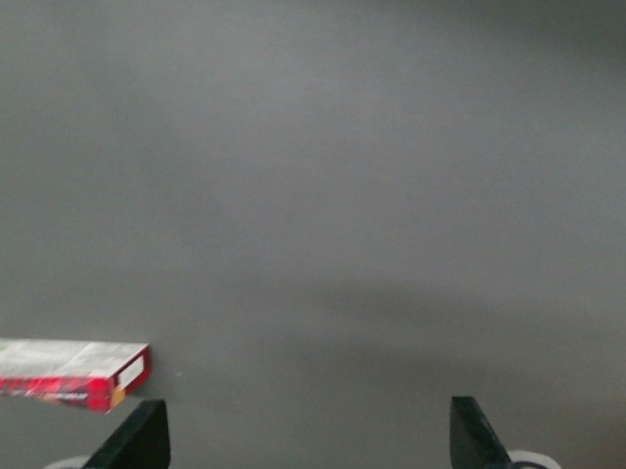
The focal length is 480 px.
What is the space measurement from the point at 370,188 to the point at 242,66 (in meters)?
0.198

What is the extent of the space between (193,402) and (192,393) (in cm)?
1.2

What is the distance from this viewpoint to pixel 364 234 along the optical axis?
0.567 meters

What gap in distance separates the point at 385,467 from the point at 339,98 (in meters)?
0.465

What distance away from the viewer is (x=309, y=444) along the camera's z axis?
61.7cm

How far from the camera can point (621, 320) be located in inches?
21.99

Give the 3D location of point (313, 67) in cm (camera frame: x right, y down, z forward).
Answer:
(0.1, -18.5, 54.1)

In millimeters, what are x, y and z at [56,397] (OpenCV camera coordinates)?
(-266, 170, 511)

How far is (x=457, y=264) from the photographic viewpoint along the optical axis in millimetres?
564

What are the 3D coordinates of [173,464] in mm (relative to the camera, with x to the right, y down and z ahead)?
(-184, 304, 638)

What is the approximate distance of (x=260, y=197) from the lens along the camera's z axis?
0.569m

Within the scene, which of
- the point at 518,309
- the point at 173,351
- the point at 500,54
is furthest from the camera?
the point at 173,351

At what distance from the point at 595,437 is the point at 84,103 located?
743 millimetres

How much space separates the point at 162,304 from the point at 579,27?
574 mm

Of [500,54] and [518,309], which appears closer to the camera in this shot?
[500,54]

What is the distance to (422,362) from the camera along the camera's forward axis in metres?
0.587

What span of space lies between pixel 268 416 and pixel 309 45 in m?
0.451

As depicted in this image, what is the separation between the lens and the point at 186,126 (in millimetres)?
563

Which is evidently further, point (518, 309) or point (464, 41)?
point (518, 309)

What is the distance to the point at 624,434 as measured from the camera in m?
0.581

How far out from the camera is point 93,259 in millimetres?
598

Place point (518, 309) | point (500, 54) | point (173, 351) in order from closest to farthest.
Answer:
point (500, 54) < point (518, 309) < point (173, 351)

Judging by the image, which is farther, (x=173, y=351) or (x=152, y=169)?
(x=173, y=351)
